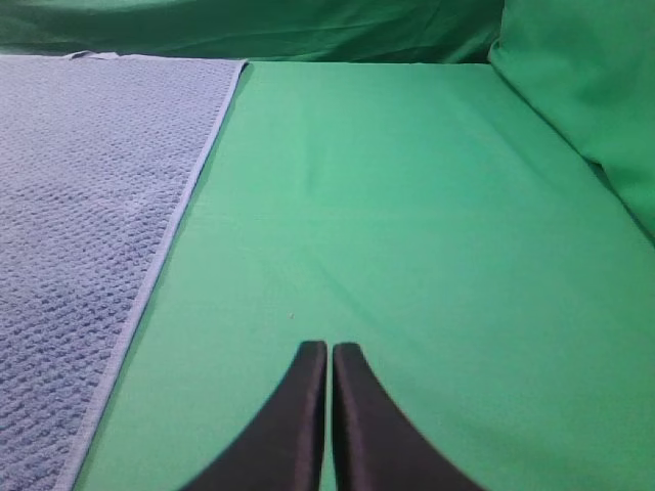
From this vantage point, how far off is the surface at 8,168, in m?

0.441 metres

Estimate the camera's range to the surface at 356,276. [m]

0.334 metres

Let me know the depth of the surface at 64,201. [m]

0.402 metres

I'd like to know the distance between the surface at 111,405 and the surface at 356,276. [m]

0.161 metres

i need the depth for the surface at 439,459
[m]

0.073 metres

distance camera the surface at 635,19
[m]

0.391 metres

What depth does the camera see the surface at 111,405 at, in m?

0.257 metres

